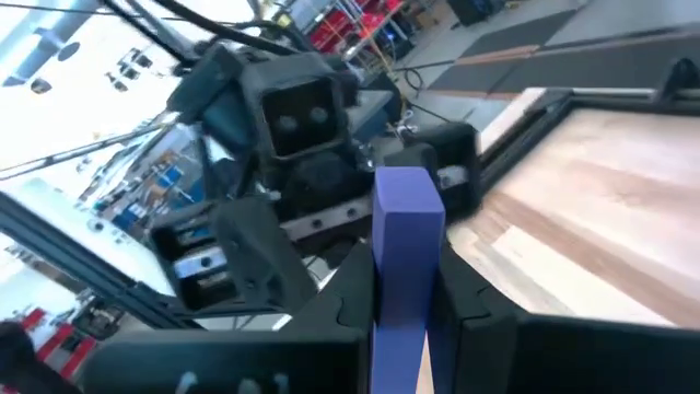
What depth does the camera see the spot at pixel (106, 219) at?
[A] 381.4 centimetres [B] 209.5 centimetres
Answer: A
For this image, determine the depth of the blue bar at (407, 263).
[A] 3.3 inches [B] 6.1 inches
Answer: A
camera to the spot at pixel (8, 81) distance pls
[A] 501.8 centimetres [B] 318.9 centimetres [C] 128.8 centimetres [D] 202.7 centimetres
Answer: B
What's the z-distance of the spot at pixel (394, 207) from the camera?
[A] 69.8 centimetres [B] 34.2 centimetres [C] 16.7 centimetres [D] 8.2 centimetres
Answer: D
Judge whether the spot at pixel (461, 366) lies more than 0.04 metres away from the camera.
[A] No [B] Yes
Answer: B
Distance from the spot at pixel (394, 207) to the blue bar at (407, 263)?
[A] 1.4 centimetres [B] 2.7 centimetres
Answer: A
